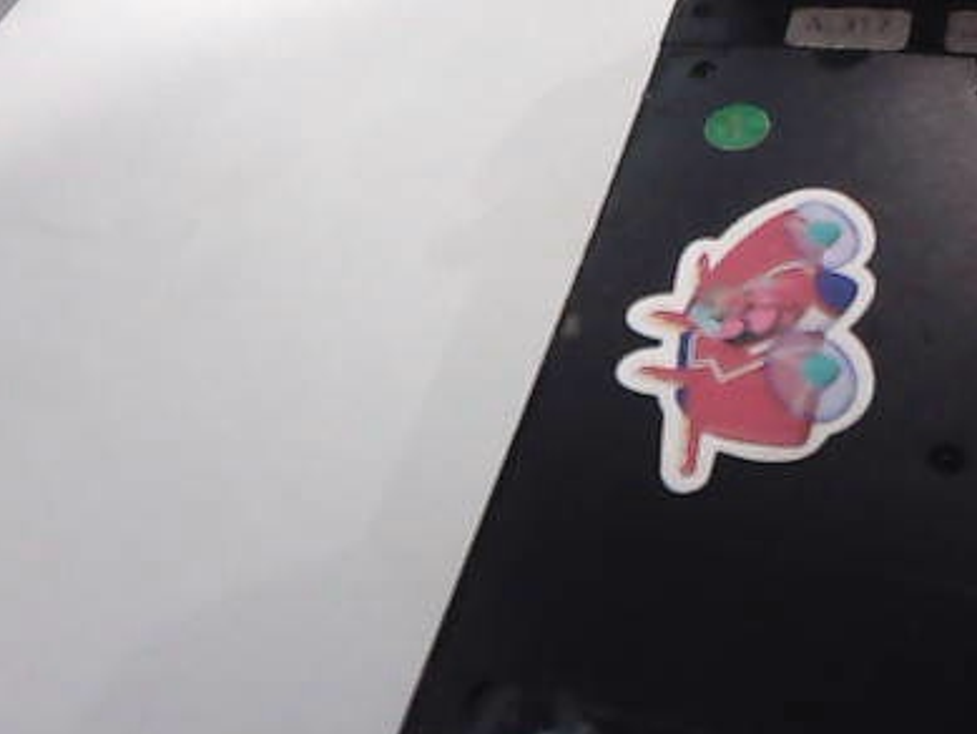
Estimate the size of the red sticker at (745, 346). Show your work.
Physical size ≈ 3.5 cm
Edges: (640, 393), (872, 291)
Size in the image = √((872 - 640)² + (393 - 291)²) = 253 px
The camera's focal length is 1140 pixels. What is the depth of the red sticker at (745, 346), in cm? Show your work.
Distance from the camera = focal length · physical size / size in the image = 1140 · 3.5 / 253 = 15.8 cm
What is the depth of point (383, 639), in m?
0.157
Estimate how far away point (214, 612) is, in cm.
16.0
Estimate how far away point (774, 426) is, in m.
0.143
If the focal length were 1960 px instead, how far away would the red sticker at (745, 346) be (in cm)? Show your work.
Distance from the camera = focal length · physical size / size in the image = 1960 · 3.5 / 253 = 27.1 cm
